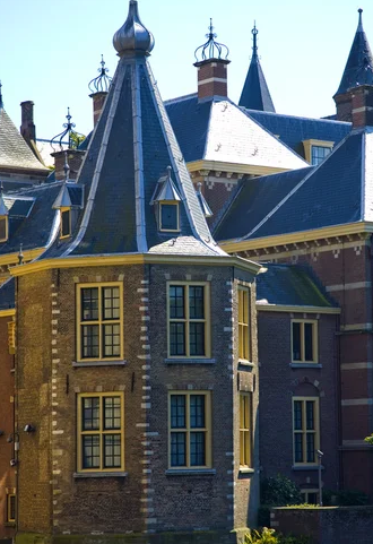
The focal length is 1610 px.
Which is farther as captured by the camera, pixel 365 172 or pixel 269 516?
pixel 365 172

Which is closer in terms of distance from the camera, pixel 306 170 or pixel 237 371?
pixel 237 371

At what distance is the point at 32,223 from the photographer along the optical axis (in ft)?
209

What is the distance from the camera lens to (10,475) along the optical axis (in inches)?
2073

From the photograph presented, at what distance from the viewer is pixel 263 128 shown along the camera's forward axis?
6674 centimetres

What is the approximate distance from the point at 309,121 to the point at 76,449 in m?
28.7

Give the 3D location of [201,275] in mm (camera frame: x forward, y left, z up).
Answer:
(46940, -444, -99)

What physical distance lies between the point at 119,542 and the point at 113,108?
13.3 m

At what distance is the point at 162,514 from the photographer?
149 feet

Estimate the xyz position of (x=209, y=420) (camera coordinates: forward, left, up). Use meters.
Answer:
(46.61, -0.67, -4.27)

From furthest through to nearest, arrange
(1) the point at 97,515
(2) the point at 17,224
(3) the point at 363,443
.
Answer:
(2) the point at 17,224
(3) the point at 363,443
(1) the point at 97,515

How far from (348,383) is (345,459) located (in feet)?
8.37

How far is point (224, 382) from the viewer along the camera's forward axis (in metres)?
46.9

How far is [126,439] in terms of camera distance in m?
45.8

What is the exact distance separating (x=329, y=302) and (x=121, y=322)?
11.2 meters

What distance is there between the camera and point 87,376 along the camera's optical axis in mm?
46454

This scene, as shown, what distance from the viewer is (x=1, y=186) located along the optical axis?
252 ft

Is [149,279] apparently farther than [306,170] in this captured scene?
No

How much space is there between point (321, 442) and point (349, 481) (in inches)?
62.7

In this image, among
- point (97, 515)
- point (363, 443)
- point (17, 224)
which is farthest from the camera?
point (17, 224)

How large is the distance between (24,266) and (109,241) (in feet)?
9.76

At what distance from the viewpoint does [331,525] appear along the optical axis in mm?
46627

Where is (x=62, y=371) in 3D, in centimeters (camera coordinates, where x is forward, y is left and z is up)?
(4664, 357, -287)
